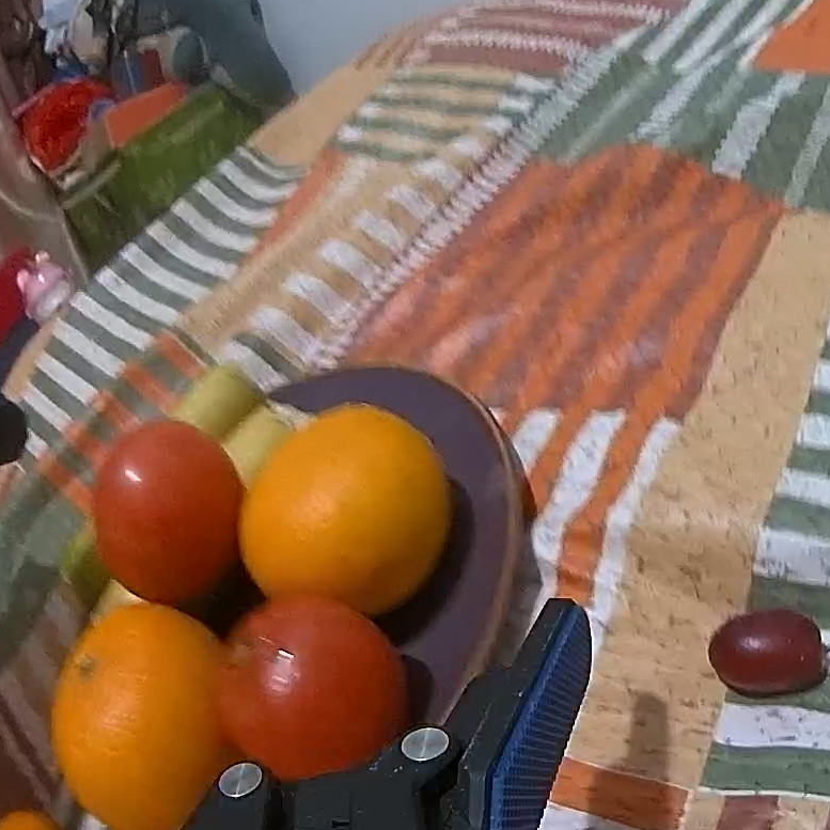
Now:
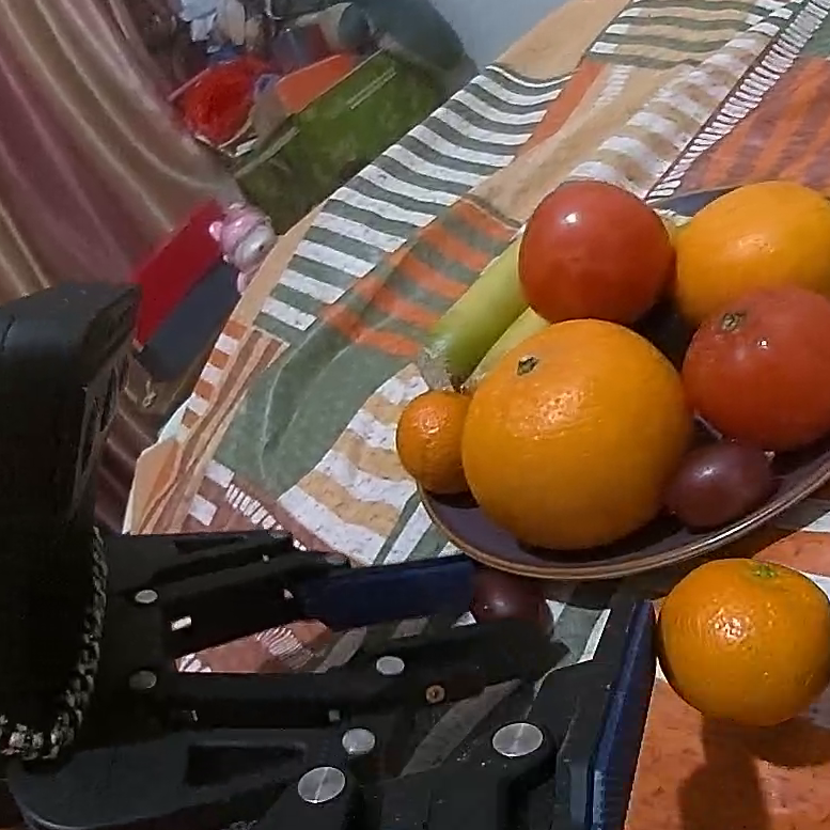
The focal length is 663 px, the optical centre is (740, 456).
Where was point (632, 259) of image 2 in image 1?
[180, 536]
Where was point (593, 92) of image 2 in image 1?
[326, 190]
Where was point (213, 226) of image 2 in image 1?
[20, 277]
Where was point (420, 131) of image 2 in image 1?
[157, 230]
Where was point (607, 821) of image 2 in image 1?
on the gripper
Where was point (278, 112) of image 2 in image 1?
[104, 145]
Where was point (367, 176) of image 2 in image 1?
[103, 281]
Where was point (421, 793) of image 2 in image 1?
on the gripper
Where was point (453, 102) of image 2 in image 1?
[193, 194]
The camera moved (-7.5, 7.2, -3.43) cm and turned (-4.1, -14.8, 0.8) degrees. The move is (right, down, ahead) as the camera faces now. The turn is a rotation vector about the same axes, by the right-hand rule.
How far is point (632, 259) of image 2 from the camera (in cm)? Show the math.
Same point in image 1: (180, 536)
Lens distortion: too large to triangulate
Estimated depth ≈ 19.2 cm
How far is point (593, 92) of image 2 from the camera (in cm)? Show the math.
Same point in image 1: (326, 190)
Lens distortion: too large to triangulate
Estimated depth ≈ 45.0 cm
